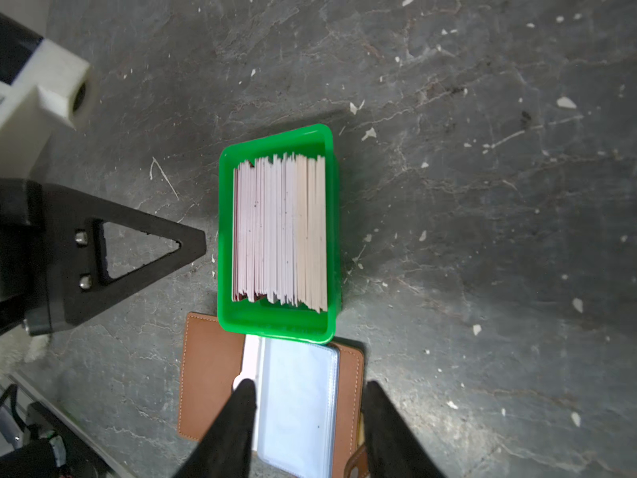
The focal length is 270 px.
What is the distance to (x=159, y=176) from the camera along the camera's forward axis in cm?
30.1

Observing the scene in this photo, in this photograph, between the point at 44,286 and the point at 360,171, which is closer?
the point at 44,286

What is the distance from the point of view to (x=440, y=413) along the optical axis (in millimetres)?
173

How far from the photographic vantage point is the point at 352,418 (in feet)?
0.625

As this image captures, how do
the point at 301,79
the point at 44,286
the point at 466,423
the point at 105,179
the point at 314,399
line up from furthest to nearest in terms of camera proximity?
the point at 105,179 → the point at 301,79 → the point at 314,399 → the point at 466,423 → the point at 44,286

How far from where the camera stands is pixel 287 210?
166 millimetres

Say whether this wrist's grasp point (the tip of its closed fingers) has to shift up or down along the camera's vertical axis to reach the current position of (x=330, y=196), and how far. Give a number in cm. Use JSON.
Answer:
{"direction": "up", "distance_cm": 7.5}

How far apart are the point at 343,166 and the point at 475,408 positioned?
17.4cm

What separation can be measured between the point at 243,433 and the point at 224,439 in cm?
1.3

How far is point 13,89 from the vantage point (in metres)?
0.123

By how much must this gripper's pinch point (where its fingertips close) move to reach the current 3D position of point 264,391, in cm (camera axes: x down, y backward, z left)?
(6.7, -12.5, 4.0)

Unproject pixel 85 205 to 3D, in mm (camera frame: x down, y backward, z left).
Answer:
(-16, -134, 120)

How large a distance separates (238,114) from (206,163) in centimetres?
5.7

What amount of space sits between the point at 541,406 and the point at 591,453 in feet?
0.086

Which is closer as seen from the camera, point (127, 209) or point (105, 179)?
point (127, 209)

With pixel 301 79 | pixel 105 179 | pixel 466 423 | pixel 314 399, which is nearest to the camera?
pixel 466 423

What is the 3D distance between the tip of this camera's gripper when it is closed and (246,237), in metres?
0.108

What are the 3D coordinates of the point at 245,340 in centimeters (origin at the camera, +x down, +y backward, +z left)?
(8.1, -22.7, 6.3)

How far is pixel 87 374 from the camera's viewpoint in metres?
0.343

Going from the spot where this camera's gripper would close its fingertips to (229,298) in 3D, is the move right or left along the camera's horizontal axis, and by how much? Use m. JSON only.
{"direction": "left", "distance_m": 0.062}

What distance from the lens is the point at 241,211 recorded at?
18.0cm

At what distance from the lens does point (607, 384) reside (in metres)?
0.144

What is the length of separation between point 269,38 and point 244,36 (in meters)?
0.031

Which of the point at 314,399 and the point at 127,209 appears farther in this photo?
the point at 314,399

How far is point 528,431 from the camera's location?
0.155 metres

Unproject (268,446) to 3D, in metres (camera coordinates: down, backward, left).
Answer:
(0.158, -0.215, 0.041)

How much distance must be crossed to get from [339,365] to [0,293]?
0.183 m
